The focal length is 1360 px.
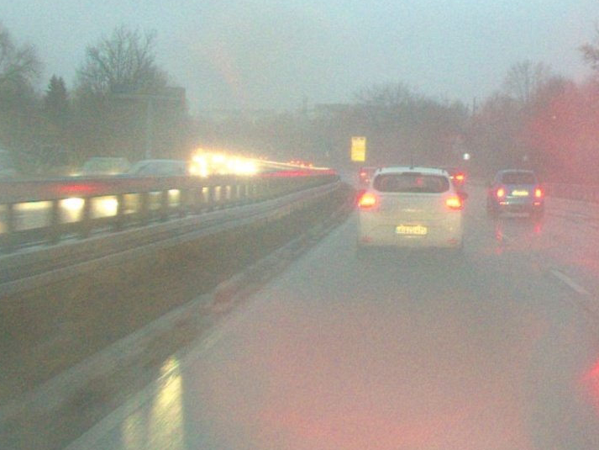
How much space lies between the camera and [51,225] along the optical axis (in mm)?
13046

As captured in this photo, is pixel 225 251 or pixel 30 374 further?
pixel 225 251

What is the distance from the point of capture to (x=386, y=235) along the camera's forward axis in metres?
20.5

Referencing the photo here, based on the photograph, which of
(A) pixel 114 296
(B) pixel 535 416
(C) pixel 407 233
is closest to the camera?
(B) pixel 535 416

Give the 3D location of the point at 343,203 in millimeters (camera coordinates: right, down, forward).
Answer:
(658, -310, 20538)

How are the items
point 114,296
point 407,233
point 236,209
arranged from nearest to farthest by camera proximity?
1. point 114,296
2. point 407,233
3. point 236,209

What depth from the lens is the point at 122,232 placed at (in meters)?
15.8

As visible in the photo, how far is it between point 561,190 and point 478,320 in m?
21.5

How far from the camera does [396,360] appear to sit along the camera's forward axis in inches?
805

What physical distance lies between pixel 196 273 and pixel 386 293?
358 centimetres

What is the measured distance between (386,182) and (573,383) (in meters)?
11.1

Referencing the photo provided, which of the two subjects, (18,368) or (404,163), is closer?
(18,368)

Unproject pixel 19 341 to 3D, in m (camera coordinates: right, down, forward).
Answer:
(-2.18, 0.86, 11.06)

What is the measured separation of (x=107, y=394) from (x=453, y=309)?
11700 mm

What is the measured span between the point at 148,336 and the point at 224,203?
12.0 m

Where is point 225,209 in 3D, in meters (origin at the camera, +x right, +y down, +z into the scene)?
(-1.25, -0.27, 23.66)

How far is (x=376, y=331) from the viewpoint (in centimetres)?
2049

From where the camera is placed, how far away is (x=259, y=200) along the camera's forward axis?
28897mm

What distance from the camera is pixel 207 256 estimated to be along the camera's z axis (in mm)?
21093

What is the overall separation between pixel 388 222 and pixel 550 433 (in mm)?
12689

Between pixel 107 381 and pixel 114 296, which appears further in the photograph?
pixel 114 296

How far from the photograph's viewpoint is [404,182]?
2041 centimetres

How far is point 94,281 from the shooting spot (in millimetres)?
14260
